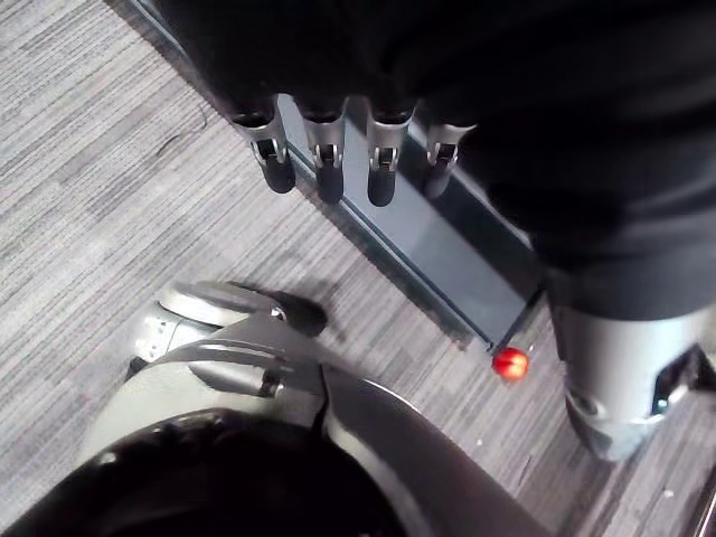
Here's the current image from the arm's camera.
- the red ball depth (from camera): 61 cm
